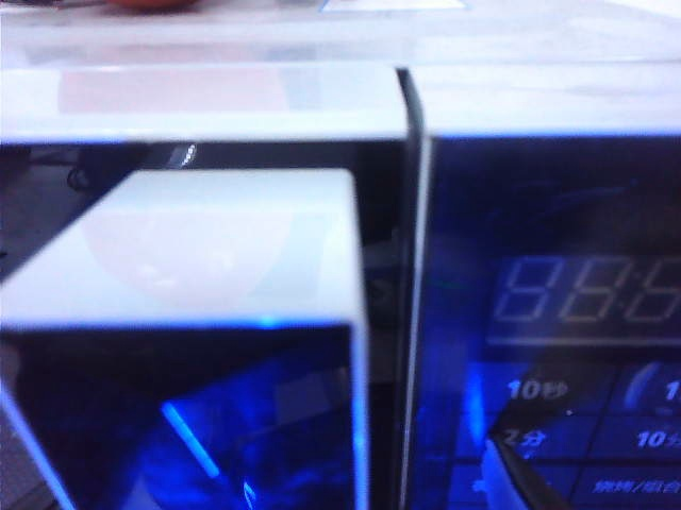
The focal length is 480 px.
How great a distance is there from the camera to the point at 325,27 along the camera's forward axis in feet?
0.389

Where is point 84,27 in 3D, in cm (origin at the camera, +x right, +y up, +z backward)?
(-6.7, 5.8, -12.5)

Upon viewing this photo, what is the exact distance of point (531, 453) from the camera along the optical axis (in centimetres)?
10.1

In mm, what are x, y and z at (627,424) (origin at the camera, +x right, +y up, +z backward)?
(55, -34, -96)

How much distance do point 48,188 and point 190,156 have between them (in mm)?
22

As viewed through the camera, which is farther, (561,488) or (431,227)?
(561,488)

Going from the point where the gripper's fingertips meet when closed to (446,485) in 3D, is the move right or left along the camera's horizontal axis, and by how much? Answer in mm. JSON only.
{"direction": "right", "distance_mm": 31}

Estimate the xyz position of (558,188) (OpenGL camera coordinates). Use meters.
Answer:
(0.030, 0.009, -0.069)

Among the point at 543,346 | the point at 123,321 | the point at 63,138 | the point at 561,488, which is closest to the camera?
the point at 123,321

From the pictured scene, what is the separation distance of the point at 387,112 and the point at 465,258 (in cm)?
2.6

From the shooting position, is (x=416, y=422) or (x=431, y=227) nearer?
(x=431, y=227)

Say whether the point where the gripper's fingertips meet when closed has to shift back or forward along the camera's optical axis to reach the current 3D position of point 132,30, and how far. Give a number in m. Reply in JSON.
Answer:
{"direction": "forward", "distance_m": 0.023}

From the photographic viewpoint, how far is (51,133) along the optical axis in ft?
0.216

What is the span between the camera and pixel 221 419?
47 mm

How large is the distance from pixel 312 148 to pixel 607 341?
6.1cm

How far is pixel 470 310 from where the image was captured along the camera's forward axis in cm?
8.1

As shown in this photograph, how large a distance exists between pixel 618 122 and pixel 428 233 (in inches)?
1.14

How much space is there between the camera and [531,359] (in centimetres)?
8.8

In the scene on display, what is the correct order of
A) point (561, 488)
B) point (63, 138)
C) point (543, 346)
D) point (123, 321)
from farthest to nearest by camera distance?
point (561, 488)
point (543, 346)
point (63, 138)
point (123, 321)

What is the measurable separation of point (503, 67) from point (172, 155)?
5.7 cm

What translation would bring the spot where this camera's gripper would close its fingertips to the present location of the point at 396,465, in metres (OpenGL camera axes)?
(0.020, -0.008, -0.008)

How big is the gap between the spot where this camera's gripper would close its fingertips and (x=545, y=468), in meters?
0.052

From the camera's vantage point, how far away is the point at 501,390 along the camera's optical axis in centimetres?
9.1

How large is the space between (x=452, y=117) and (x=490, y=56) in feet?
0.110

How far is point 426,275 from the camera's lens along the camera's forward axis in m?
0.077

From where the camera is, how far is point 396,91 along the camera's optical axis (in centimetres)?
7.3
